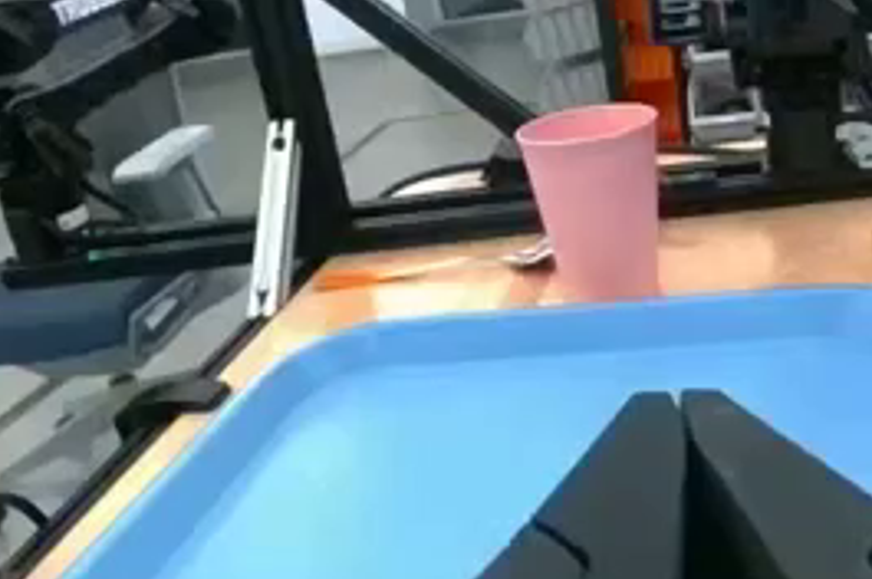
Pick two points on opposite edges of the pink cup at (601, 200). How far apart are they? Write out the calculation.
Real span ~ 6.7 cm
Endpoints: (539, 202), (657, 200)
Apparent span = sqrt((657 - 539)**2 + (202 - 200)**2) = 118 px
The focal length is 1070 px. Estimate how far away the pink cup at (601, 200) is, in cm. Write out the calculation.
Depth = focal length * real span / apparent span = 1070 * 6.7 / 118 = 60.8 cm
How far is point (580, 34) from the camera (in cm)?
281.3
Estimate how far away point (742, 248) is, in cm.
68.4
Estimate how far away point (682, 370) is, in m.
0.530
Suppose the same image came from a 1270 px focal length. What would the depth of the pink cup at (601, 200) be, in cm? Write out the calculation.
Depth = focal length * real span / apparent span = 1270 * 6.7 / 118 = 72.1 cm
